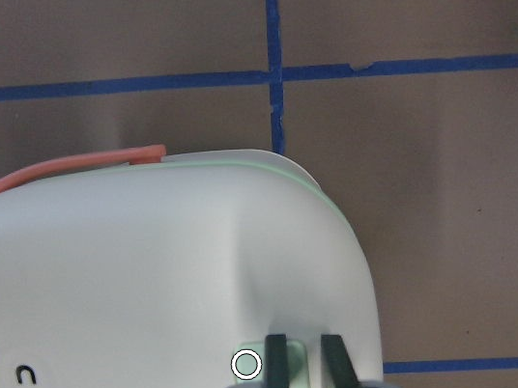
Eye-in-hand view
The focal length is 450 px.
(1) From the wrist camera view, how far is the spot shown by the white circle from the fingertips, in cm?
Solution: 2.2 cm.
